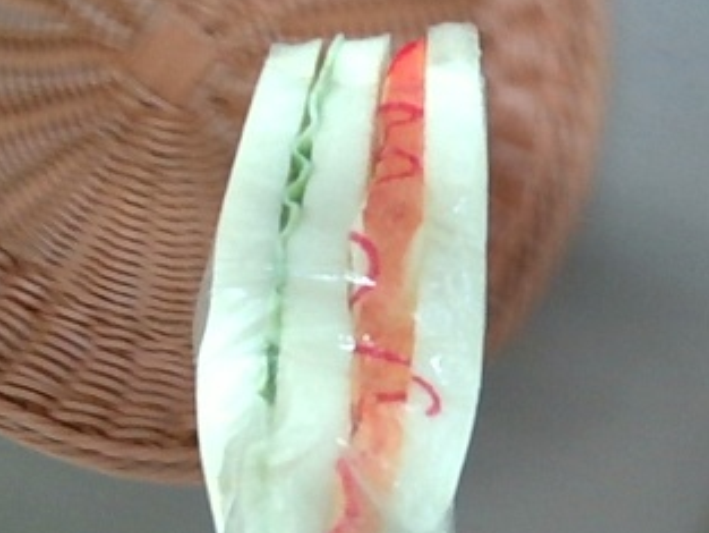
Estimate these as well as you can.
**Question:** Give the pixel coordinates of the empty basket.
**Answer:** x=3, y=73

**Question:** is the camera less than 700 mm away from point x=159, y=223
Yes or no?
**Answer:** yes

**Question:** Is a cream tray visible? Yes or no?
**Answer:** no

**Question:** How far is point x=463, y=377 from where the picture was taken? Tell me briefly.
**Answer:** I'd say 151 mm.

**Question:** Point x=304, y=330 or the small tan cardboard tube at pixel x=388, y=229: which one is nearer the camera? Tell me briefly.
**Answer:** I can't spot any small tan cardboard tube.

